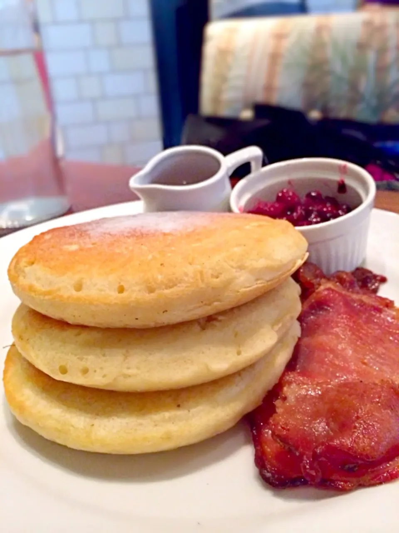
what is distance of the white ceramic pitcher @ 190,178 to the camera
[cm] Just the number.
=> 44.7
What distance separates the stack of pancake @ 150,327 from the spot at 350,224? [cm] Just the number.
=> 13.4
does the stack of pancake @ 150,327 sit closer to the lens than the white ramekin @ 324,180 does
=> Yep
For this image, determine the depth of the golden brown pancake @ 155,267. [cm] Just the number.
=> 30.6
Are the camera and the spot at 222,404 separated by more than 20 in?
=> Nope
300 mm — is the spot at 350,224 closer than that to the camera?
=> Nope
